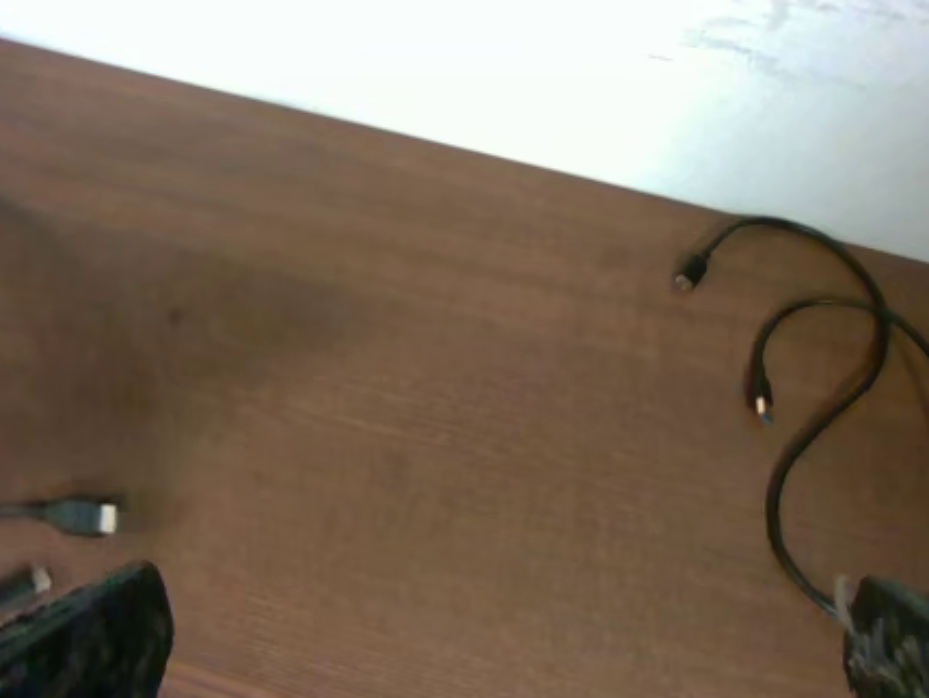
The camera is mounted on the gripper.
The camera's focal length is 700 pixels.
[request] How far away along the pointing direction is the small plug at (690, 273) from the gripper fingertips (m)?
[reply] I'd say 0.409 m.
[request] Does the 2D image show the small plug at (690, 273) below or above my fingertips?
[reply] The small plug at (690, 273) appears above the fingertips in the 2D image.
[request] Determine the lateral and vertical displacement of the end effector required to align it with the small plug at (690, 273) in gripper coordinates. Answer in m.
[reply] The gripper should go 0.123 m right and 0.088 m down.
